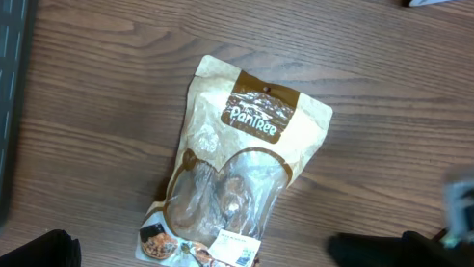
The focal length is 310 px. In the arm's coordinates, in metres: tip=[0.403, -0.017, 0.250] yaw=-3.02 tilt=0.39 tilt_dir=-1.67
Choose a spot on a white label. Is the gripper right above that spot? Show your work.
White label: pixel (234, 249)
Where the gripper would land: (205, 153)
Offset right in the picture ≈ 0.031 m
Offset up in the picture ≈ -0.099 m
Picture right, in the arm's axes = (cos(yaw), sin(yaw)) = (cos(-3.02), sin(-3.02)) = (-0.993, -0.121)
Picture up, in the arm's axes = (-sin(yaw), cos(yaw)) = (0.121, -0.993)
Move = offset right * picture right + offset up * picture up = 0.031 * (-0.993, -0.121) + (-0.099) * (0.121, -0.993) = (-0.043, 0.095) m
Goal = tip + move = (0.403, -0.017) + (-0.043, 0.095) = (0.360, 0.078) m
Length of the move = sqrt((-0.043)^2 + 0.095^2) = 0.104 m
Lined up (within 0.02 m)? 0.104 >= 0.02, so no
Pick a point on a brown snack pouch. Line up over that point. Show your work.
Brown snack pouch: pixel (255, 123)
Where the gripper would land: (205, 153)
Offset right in the picture ≈ 0.054 m
Offset up in the picture ≈ 0.032 m
Picture right, in the arm's axes = (cos(yaw), sin(yaw)) = (cos(-3.02), sin(-3.02)) = (-0.993, -0.121)
Picture up, in the arm's axes = (-sin(yaw), cos(yaw)) = (0.121, -0.993)
Move = offset right * picture right + offset up * picture up = 0.054 * (-0.993, -0.121) + 0.032 * (0.121, -0.993) = (-0.050, -0.038) m
Goal = tip + move = (0.403, -0.017) + (-0.050, -0.038) = (0.353, -0.055) m
Length of the move = sqrt((-0.050)^2 + (-0.038)^2) = 0.063 m
Lined up before the move (within 0.02 m)? 0.063 >= 0.02, so no
